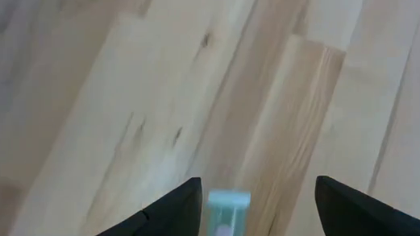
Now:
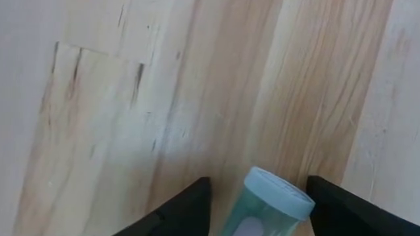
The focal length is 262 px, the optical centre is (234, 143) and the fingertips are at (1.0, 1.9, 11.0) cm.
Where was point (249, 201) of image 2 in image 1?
[220, 214]
